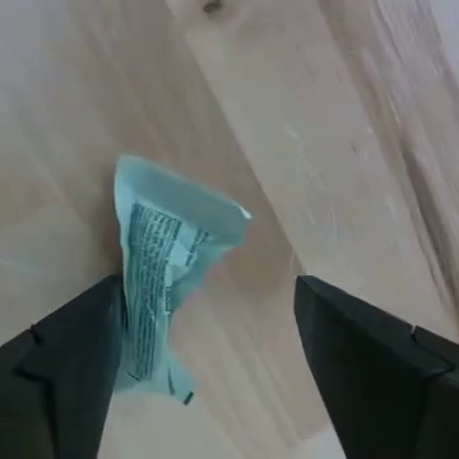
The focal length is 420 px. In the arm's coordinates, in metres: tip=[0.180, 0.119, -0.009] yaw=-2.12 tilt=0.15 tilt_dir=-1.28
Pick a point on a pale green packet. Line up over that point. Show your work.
Pale green packet: pixel (184, 223)
Spot straight below the gripper: (217, 293)
Gap right in the image ≈ -0.009 m
Gap up in the image ≈ 0.021 m
Image right, in the arm's axes = (cos(yaw), sin(yaw)) = (cos(-2.12), sin(-2.12)) = (-0.522, -0.853)
Image up, in the arm's axes = (-sin(yaw), cos(yaw)) = (0.853, -0.522)
Move = gap right × image right + gap up × image up = -0.009 × (-0.522, -0.853) + 0.021 × (0.853, -0.522) = (0.023, -0.003) m
Target = tip + move = (0.180, 0.119) + (0.023, -0.003) = (0.203, 0.116) m
Distance to move = √(0.023² + (-0.003)²) = 0.023 m
Already lined up (within 0.02 m)? 0.023 ≥ 0.02, so no
